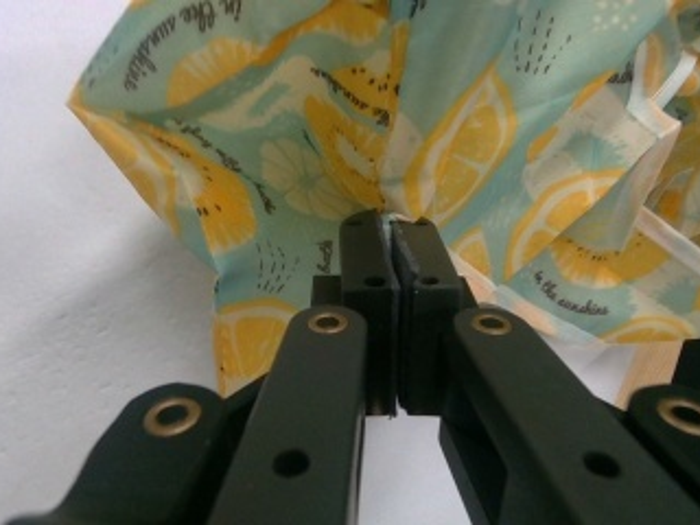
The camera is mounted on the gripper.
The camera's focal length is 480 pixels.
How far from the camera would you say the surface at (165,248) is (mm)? 173 mm
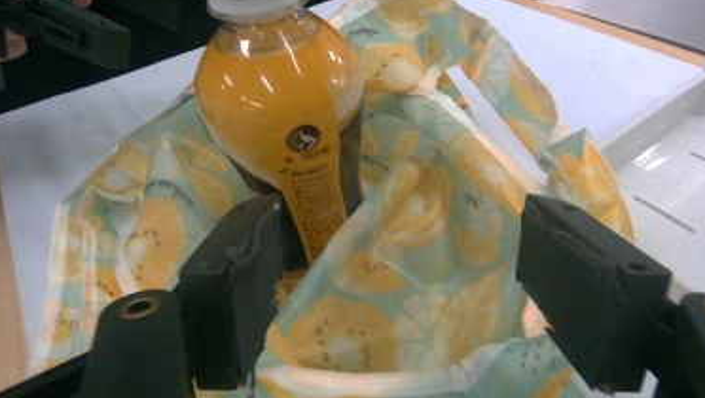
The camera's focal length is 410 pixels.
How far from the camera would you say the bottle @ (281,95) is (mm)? 128 mm
